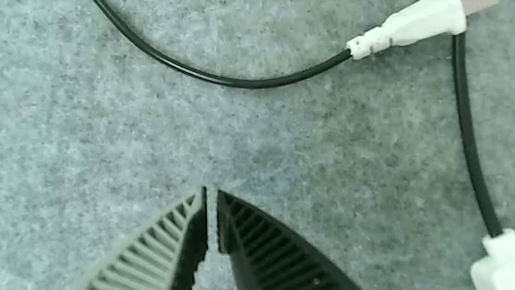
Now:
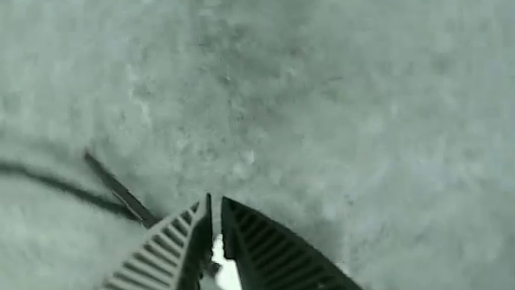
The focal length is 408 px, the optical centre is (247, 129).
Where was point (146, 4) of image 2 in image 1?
out of view
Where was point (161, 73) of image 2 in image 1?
out of view
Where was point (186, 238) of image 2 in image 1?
on the gripper
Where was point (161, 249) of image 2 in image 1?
on the gripper
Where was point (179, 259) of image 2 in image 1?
on the gripper
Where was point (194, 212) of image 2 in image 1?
on the gripper
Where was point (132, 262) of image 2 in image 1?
on the gripper
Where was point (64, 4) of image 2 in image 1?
out of view
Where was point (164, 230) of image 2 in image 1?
on the gripper
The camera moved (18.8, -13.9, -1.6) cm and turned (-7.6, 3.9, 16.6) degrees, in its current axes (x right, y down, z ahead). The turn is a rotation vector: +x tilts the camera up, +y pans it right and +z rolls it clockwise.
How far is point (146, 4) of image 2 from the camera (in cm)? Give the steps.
Same point in image 1: out of view, so can't triangulate
Estimated depth ≈ 13.3 cm
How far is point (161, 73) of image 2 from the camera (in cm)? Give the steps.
Same point in image 1: out of view, so can't triangulate
Estimated depth ≈ 13.8 cm
